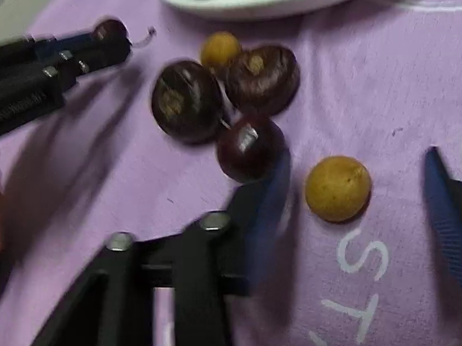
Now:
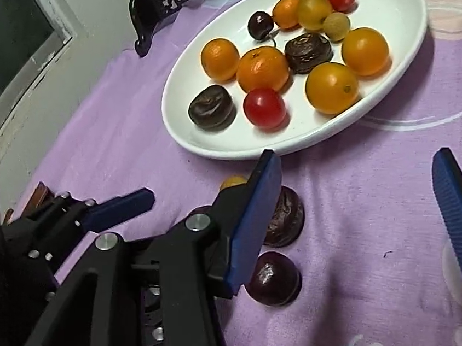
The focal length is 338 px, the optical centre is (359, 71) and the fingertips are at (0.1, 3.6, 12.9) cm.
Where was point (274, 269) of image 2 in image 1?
[258, 131]
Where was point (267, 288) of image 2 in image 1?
[247, 160]
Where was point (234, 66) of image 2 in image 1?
out of view
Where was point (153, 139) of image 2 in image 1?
[134, 10]
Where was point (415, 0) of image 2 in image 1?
out of view
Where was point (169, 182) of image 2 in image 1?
[149, 40]
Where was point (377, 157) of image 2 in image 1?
[389, 31]
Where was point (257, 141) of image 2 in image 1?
[255, 0]
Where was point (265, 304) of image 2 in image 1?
[242, 181]
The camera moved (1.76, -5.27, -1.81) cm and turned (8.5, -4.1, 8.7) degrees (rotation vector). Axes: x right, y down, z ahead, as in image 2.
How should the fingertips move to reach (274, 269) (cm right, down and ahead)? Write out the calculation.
In image 1: (258, 131)
Lens distortion: too large to triangulate
Depth by eye ≈ 14.9 cm
Right of the camera ≈ -4.4 cm
Down from the camera ≈ 10.3 cm
Offset = (right, down, depth) - fingertips = (-4.4, 10.3, 14.9) - (0.1, 3.6, 12.9) = (-4.5, 6.7, 2.0) cm
If I closed now, would that point be between the fingertips? no
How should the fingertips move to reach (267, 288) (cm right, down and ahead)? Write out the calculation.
In image 1: (247, 160)
Lens distortion: too large to triangulate
Depth by eye ≈ 14.3 cm
Right of the camera ≈ -4.7 cm
Down from the camera ≈ 11.2 cm
Offset = (right, down, depth) - fingertips = (-4.7, 11.2, 14.3) - (0.1, 3.6, 12.9) = (-4.8, 7.6, 1.4) cm
If I closed now, would that point be between the fingertips? no
